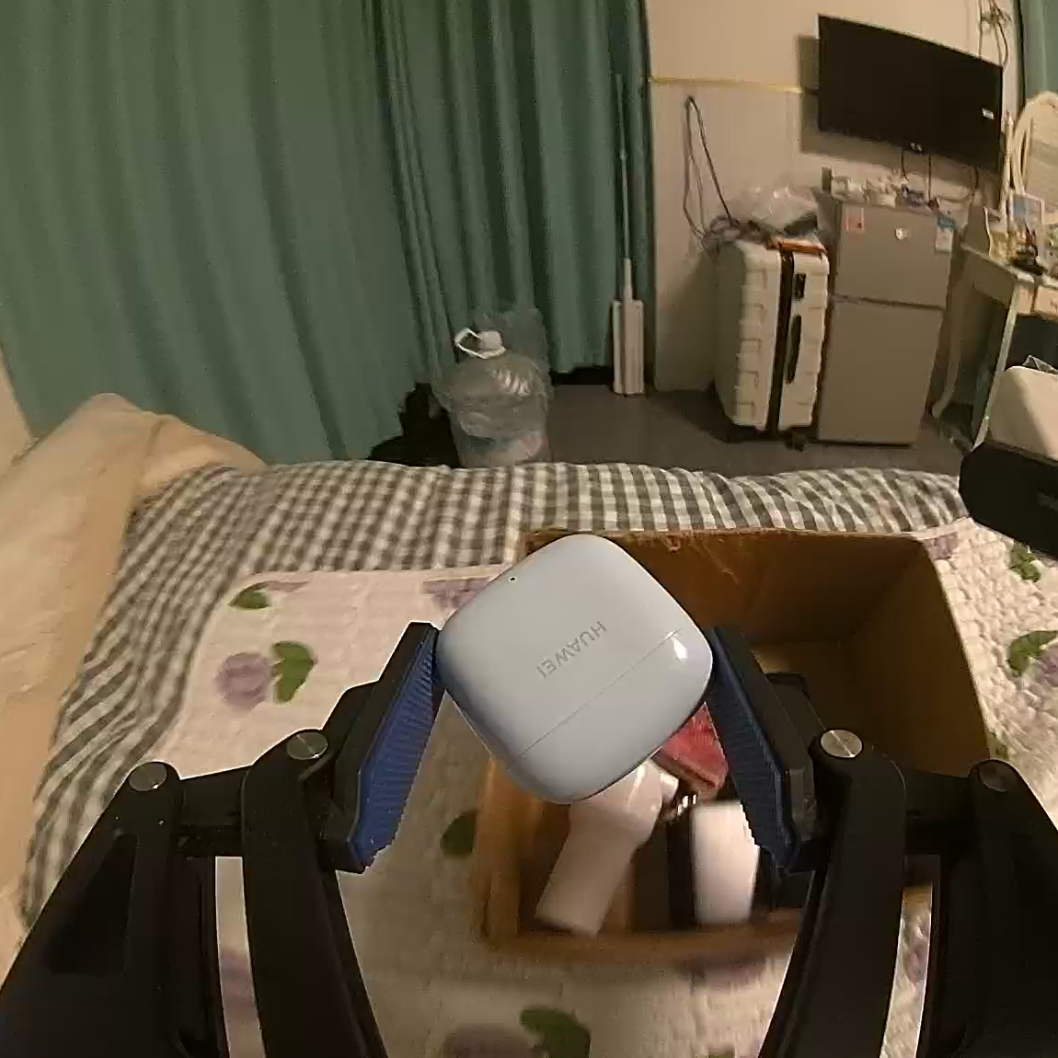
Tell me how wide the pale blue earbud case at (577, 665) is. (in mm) I'd put it at 46 millimeters.
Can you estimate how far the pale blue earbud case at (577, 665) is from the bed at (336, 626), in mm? Looks like 307 millimeters.
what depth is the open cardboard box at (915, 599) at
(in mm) 270 millimeters or so.
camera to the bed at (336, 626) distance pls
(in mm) Somewhere near 355 millimeters.
